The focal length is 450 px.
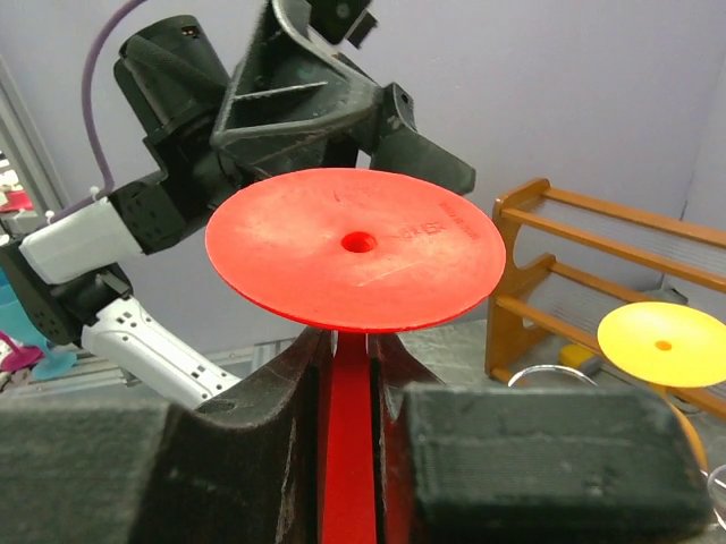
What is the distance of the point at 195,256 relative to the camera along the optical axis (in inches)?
28.53

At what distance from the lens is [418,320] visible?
90 millimetres

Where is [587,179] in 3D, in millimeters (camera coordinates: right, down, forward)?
(366, -152, 753)

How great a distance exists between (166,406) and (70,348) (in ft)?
3.31

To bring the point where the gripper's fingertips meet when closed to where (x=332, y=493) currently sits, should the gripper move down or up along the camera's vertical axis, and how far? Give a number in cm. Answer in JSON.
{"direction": "down", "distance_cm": 3.0}

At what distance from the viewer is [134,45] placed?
0.935 feet

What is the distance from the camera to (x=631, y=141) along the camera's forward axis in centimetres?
72.8

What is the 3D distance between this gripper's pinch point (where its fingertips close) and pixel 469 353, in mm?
649

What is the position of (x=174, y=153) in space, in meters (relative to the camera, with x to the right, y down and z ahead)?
(-0.139, -0.081, 0.311)

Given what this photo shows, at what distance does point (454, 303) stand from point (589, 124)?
731 mm

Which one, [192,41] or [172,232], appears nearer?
[192,41]

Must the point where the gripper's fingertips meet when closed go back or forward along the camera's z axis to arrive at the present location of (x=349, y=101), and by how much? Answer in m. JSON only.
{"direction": "forward", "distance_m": 0.023}

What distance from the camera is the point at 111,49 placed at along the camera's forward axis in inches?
21.98

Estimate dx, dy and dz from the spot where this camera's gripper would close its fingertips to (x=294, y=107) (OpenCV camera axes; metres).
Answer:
(-0.031, -0.088, 0.045)

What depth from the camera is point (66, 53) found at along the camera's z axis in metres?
0.55

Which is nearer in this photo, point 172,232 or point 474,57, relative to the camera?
point 172,232

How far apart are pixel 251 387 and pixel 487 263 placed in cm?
6.0

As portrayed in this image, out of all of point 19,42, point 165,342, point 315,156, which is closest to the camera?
point 315,156

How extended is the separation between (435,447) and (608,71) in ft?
2.58

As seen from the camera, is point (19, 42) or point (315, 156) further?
point (19, 42)

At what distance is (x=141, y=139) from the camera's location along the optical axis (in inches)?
24.31

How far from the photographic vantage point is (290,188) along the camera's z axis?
13.0 centimetres

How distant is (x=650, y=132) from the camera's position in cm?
72.5

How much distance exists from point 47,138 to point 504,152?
2.165ft

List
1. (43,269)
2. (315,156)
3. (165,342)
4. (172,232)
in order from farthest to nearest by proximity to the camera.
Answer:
1. (165,342)
2. (43,269)
3. (172,232)
4. (315,156)

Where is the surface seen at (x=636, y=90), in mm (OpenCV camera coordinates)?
(413, -278, 686)

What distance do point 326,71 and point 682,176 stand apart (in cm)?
82.3
